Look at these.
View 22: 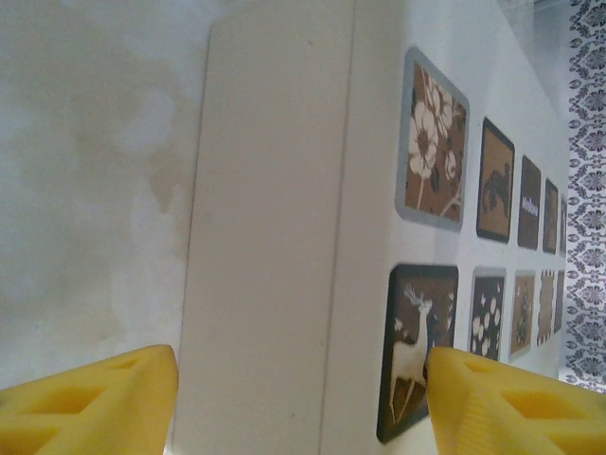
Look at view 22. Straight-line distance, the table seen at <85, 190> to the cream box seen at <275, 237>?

0.06 m

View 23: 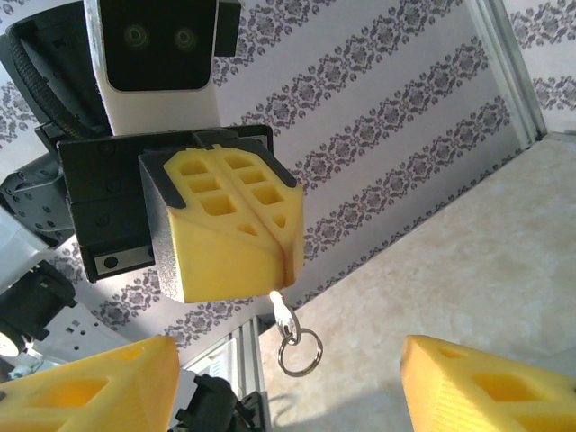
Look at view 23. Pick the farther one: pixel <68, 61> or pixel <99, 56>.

pixel <68, 61>

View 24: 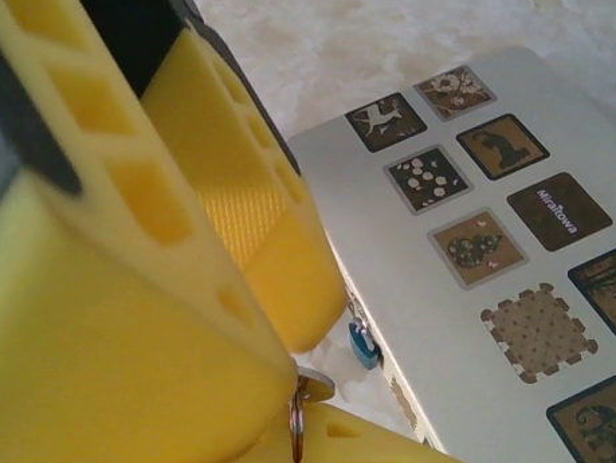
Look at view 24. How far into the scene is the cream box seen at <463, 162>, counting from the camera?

0.31 m

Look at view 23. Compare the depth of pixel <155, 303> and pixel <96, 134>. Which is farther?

pixel <155, 303>

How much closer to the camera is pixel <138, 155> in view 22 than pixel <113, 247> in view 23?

0.04 m

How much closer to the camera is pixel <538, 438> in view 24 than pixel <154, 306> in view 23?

0.54 m

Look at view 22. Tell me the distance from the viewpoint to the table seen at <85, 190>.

0.11 m

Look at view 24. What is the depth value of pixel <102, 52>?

0.06 m

